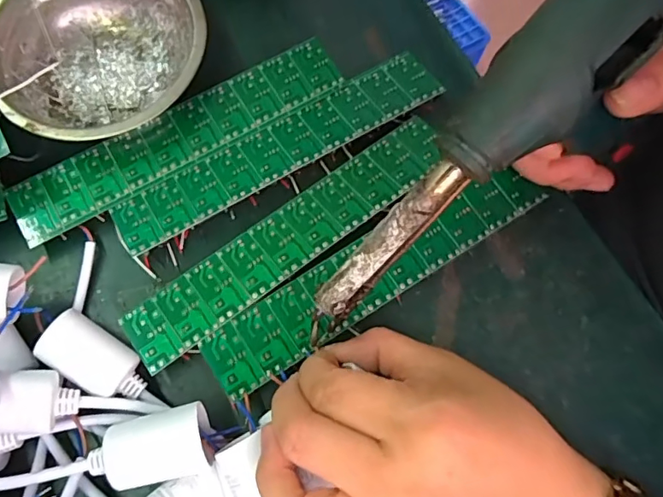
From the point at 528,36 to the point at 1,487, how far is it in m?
0.288

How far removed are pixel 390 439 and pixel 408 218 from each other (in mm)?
88

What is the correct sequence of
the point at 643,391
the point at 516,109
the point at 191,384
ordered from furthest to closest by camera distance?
the point at 643,391, the point at 191,384, the point at 516,109

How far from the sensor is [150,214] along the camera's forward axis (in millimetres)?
269

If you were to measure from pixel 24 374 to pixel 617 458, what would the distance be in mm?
284

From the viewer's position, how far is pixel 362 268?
225mm

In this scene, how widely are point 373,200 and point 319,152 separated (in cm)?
4.2

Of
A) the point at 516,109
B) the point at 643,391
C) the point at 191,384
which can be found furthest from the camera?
the point at 643,391

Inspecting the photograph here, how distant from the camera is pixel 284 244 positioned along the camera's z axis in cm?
27.0

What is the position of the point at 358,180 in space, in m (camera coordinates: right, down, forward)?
(0.014, -0.038, 0.288)

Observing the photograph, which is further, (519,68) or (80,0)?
(80,0)

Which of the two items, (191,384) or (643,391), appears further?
(643,391)

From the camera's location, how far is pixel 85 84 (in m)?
0.304

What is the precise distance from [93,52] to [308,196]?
0.173 metres

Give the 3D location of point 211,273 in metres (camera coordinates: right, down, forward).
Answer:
(-0.064, 0.013, 0.261)

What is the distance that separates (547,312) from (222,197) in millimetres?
186

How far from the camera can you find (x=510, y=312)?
0.951 ft

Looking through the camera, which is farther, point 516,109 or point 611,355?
point 611,355

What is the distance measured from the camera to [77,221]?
265 mm

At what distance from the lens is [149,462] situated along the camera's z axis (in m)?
0.214

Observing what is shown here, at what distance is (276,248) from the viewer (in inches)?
10.57

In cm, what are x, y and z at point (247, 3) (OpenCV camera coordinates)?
(-5.8, -16.5, 33.8)

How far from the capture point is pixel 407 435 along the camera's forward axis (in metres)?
0.185
